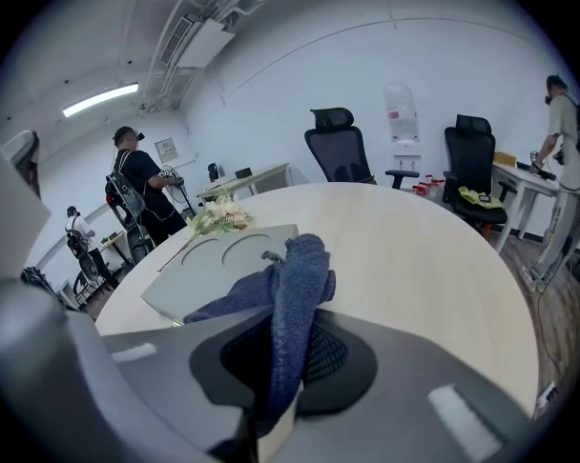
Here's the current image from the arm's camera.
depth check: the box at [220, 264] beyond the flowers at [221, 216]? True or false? False
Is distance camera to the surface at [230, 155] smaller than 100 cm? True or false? False
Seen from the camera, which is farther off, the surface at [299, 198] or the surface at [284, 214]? That's the surface at [299, 198].
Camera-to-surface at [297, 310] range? The camera is 6.9 cm from the surface at [297, 310].
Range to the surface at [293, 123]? Roughly 160.8 cm.
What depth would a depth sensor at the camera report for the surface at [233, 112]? 189.8 cm from the camera.
